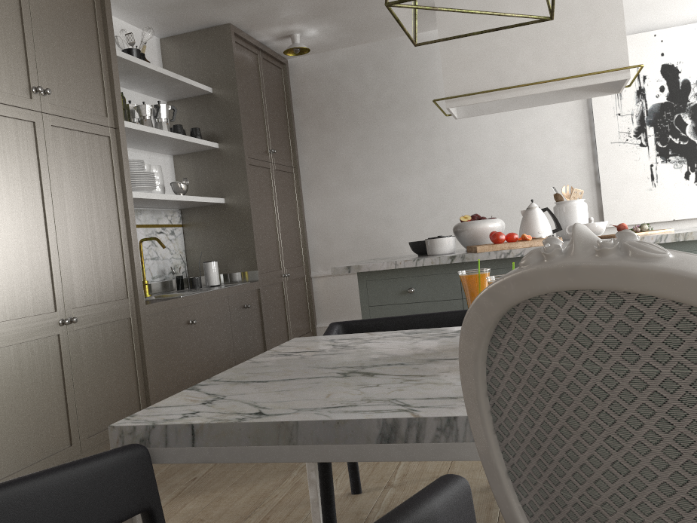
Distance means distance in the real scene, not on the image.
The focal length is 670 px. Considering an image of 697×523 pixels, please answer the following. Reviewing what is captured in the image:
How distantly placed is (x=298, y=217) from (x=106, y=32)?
8.19 ft

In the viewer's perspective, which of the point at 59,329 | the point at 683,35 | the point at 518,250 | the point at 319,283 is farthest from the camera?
the point at 319,283

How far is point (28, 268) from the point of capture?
2.50m

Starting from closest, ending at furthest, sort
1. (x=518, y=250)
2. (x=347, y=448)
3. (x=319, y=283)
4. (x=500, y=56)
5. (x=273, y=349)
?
1. (x=347, y=448)
2. (x=273, y=349)
3. (x=518, y=250)
4. (x=500, y=56)
5. (x=319, y=283)

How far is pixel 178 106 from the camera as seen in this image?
14.9 ft

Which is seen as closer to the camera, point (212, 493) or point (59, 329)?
point (212, 493)

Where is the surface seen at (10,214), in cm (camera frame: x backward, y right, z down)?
(-245, -125, -17)

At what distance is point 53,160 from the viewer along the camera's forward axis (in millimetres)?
2680

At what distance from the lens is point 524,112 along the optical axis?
194 inches

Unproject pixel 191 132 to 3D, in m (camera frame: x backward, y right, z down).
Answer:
(-4.34, -1.02, -0.84)

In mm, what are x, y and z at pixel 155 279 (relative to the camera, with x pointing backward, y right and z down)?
(-4201, -1217, 116)

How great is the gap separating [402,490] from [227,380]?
109 cm

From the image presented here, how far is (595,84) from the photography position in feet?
10.9

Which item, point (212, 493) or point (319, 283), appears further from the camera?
point (319, 283)

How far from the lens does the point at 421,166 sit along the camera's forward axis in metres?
5.16

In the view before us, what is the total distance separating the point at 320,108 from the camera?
5.35 metres

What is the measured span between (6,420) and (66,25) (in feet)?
5.43

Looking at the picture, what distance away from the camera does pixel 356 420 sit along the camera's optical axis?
38.2 inches

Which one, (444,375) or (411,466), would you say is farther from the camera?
(411,466)

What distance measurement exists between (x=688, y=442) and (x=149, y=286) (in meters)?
3.96

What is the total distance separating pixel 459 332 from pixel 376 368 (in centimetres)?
42

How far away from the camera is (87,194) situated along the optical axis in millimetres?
2877

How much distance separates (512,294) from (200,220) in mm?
4196
